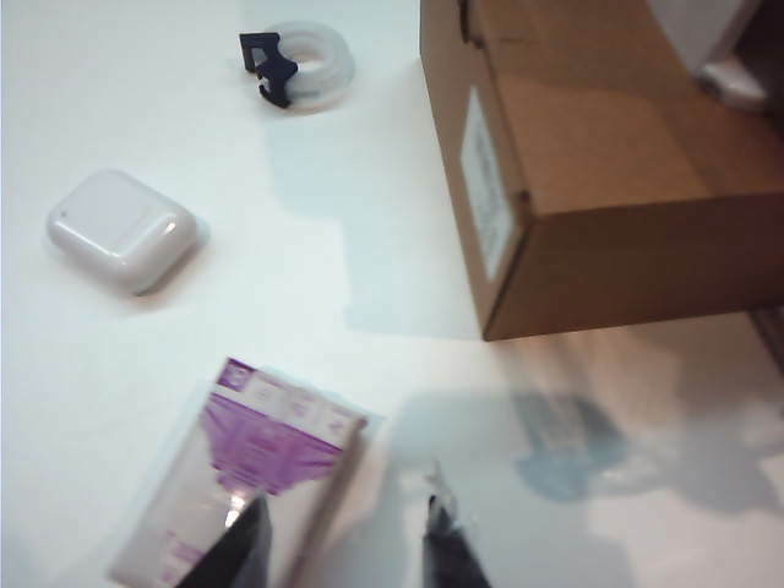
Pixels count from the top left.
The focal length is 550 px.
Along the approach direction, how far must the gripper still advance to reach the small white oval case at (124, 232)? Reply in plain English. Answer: Along where the gripper points, the separation between its tips and the small white oval case at (124, 232) is 14.6 cm.
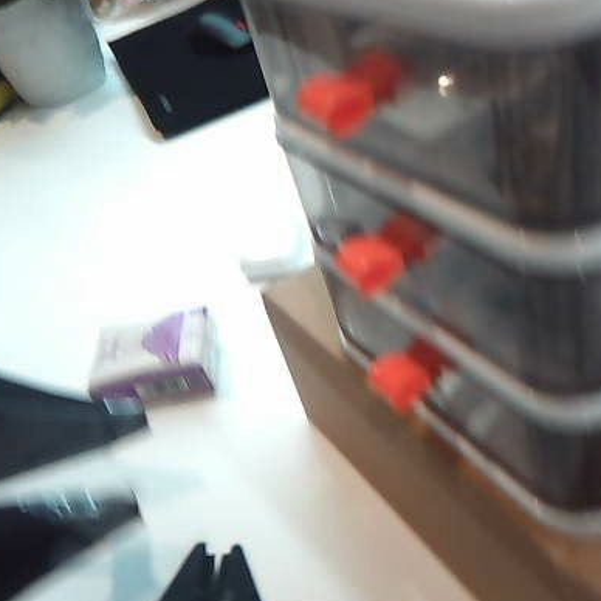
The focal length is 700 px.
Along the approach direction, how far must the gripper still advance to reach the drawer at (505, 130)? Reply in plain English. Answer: Along where the gripper points, the separation between its tips and the drawer at (505, 130) is 8.3 cm.
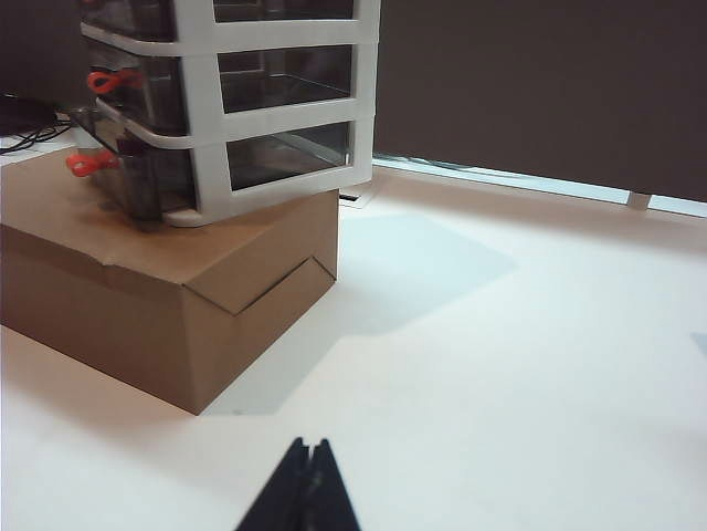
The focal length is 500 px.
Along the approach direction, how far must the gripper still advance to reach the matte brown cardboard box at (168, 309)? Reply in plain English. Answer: Along where the gripper points, the separation between its tips and the matte brown cardboard box at (168, 309) is 15.3 cm.
